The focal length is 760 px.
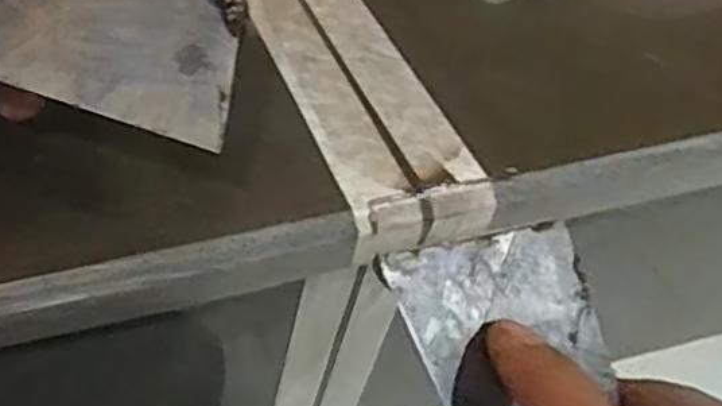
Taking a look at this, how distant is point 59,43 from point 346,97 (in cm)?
9.8

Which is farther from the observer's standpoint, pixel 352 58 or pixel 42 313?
pixel 352 58

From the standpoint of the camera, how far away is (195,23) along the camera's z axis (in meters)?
0.15

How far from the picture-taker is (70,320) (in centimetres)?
18.1

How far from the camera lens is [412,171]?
21.5 cm

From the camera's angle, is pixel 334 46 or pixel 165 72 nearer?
pixel 165 72

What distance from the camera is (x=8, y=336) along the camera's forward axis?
174 millimetres

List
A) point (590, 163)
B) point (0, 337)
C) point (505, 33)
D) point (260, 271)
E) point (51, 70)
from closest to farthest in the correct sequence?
point (51, 70) < point (0, 337) < point (260, 271) < point (590, 163) < point (505, 33)

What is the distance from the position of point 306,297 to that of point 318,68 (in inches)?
3.07

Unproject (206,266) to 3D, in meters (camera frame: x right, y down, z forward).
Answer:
(-0.038, 0.016, 0.189)

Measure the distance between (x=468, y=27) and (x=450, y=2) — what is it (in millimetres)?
28

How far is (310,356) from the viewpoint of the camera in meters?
0.30

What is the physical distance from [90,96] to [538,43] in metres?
0.56

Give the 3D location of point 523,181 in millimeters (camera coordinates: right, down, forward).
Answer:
(41, -7, 225)

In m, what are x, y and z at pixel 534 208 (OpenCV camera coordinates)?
(0.045, 0.000, 0.229)

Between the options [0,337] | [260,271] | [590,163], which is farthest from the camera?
[590,163]

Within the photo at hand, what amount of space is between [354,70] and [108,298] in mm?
103

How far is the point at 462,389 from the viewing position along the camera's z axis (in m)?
0.21

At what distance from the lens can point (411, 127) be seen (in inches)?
8.87

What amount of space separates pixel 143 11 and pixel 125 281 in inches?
2.63

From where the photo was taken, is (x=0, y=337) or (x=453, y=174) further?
(x=453, y=174)

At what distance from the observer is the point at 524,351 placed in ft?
0.66

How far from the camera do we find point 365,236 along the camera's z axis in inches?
8.07
